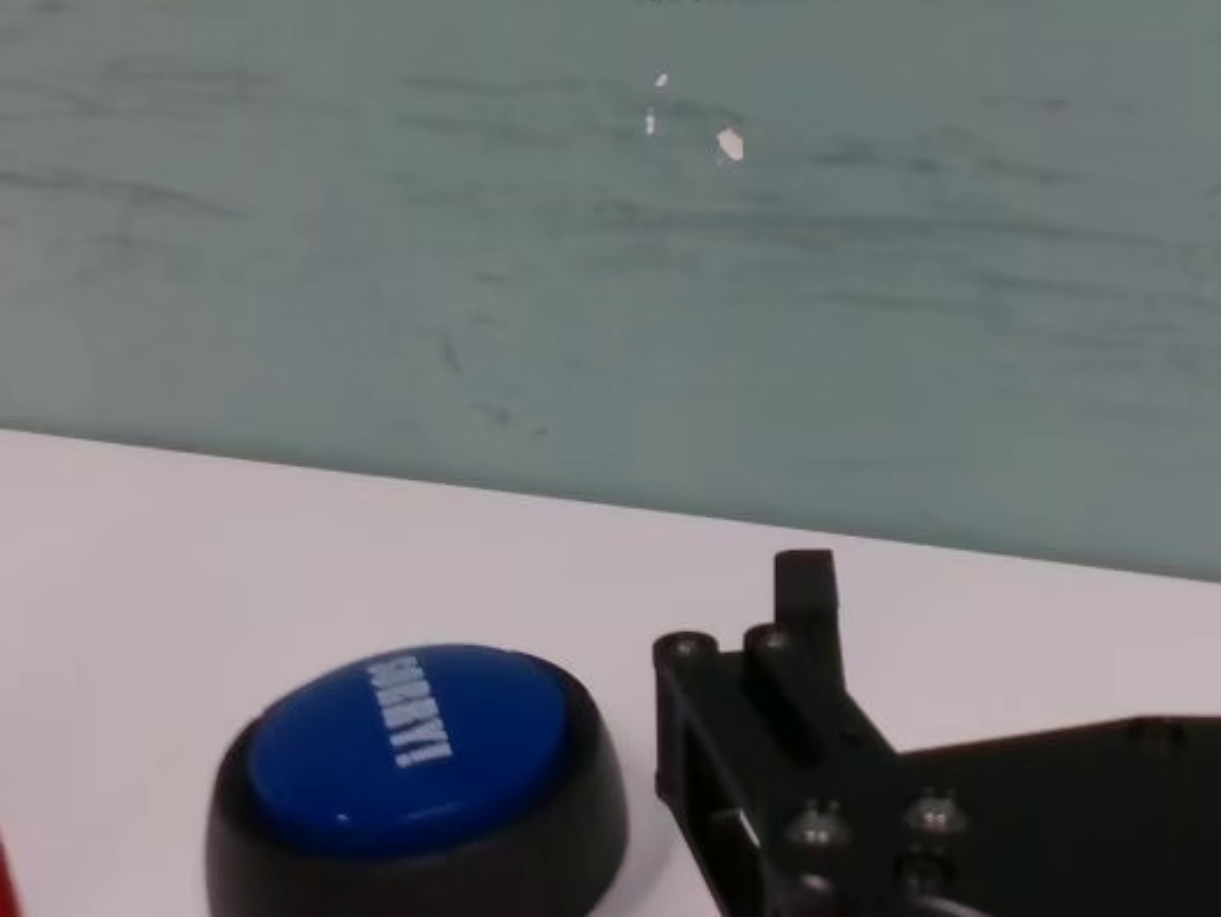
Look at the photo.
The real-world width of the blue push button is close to 2.5 in.
